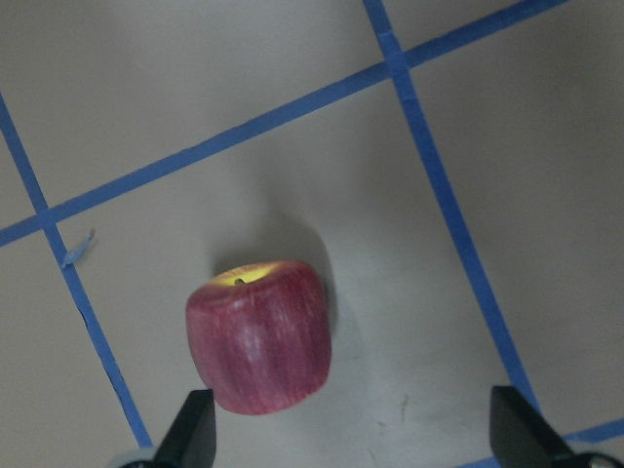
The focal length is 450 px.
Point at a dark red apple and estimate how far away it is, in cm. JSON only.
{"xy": [256, 321], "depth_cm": 21.2}
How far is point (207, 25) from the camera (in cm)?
26.1
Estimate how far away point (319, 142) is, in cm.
26.1
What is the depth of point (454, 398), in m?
0.270
